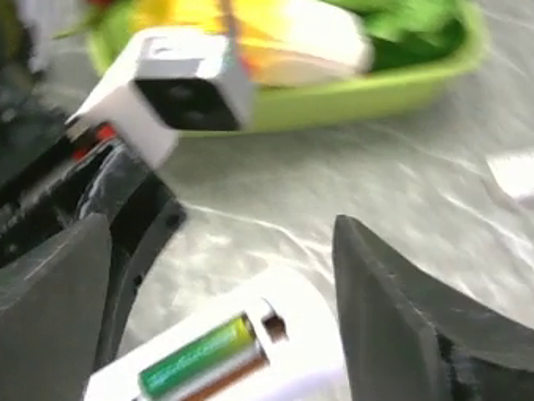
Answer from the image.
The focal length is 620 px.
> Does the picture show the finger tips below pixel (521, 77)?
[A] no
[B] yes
B
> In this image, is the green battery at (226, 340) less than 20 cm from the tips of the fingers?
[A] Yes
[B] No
A
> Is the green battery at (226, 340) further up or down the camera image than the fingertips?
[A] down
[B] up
A
